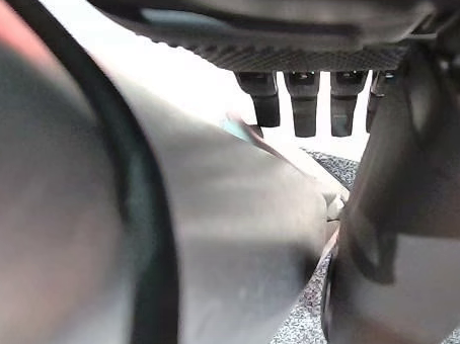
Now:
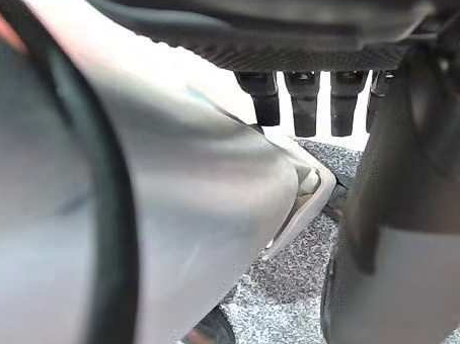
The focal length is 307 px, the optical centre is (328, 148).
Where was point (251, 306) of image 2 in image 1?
hidden
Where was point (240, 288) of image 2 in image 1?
hidden
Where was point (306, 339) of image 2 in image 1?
out of view
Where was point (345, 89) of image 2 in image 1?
on the gripper
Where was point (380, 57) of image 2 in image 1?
on the gripper
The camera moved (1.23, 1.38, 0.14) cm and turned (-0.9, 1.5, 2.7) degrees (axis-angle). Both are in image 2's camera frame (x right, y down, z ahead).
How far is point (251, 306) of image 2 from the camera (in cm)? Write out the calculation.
Same point in image 1: hidden, so can't triangulate
Depth by eye: about 51.0 cm
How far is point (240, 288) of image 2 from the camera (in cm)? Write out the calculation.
Same point in image 1: hidden, so can't triangulate
Depth by eye: about 51.2 cm
